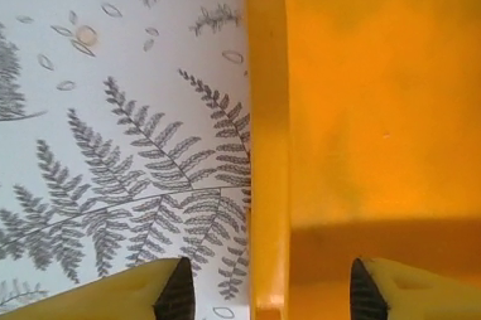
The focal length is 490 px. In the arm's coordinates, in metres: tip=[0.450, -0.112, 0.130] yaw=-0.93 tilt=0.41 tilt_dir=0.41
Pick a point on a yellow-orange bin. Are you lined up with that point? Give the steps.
Yellow-orange bin: at (398, 88)
Spot straight below the gripper: (258, 225)
Gap right in the image: about 0.065 m
Gap up in the image: about 0.032 m
Image right, in the arm's axes = (cos(yaw), sin(yaw)) = (cos(-0.93), sin(-0.93)) = (0.598, -0.802)
Image up, in the arm's axes = (-sin(yaw), cos(yaw)) = (0.802, 0.598)
Move = gap right * image right + gap up * image up = 0.065 * (0.598, -0.802) + 0.032 * (0.802, 0.598) = (0.065, -0.033) m
Target = tip + move = (0.450, -0.112) + (0.065, -0.033) = (0.515, -0.145) m
Distance to move = sqrt(0.065^2 + (-0.033)^2) = 0.073 m
Lined up (within 0.02 m)? 0.073 >= 0.02, so no
